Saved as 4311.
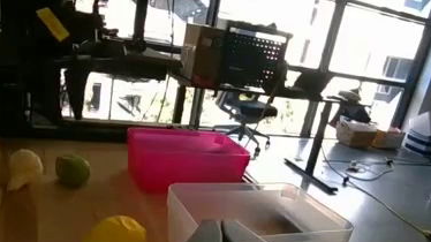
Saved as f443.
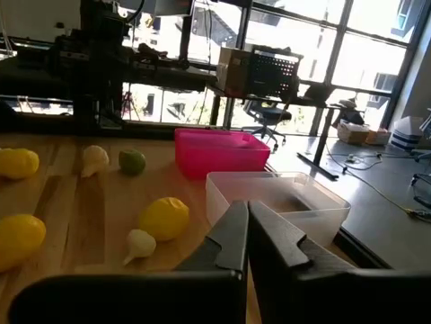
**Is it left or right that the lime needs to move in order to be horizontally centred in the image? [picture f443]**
right

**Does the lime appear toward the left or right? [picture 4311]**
left

